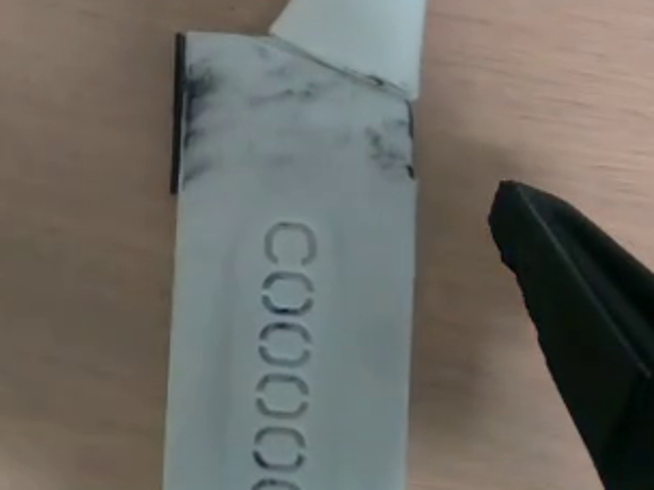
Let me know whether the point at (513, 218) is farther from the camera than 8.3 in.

no

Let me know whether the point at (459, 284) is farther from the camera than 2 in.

yes

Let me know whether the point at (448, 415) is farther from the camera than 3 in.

yes

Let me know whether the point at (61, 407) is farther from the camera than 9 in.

no

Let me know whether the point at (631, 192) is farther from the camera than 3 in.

yes

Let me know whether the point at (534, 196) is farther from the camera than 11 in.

no

